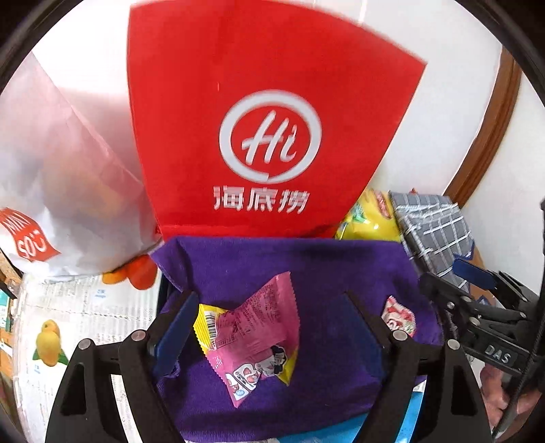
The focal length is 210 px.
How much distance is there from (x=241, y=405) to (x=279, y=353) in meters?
0.074

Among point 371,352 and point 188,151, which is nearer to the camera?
point 371,352

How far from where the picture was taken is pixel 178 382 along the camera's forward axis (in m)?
0.143

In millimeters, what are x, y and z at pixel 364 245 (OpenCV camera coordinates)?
(134, 13, 273)

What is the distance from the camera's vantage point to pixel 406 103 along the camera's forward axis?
0.125 meters

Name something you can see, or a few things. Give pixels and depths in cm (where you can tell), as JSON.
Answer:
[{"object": "purple cloth", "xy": [306, 266], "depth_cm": 26.4}, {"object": "red paper bag", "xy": [273, 119], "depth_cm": 14.2}, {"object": "yellow packet", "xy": [205, 323], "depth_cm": 17.2}, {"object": "pink snack packet", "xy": [255, 333], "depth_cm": 14.7}, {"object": "white plastic bag", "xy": [57, 176]}]

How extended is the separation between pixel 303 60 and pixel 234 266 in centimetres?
21.8

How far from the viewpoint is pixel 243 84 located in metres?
0.116

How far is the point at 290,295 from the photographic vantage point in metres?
0.182

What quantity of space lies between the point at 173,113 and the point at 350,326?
0.579 ft

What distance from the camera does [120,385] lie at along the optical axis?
13.2 centimetres

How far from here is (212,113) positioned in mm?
131

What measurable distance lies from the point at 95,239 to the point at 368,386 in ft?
1.085

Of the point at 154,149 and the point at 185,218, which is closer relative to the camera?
the point at 154,149

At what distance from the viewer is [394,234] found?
0.995ft

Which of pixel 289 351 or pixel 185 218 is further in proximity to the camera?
pixel 185 218

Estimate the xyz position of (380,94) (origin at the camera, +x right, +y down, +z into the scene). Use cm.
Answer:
(9.0, -11.5, 12.2)

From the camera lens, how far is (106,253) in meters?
0.182
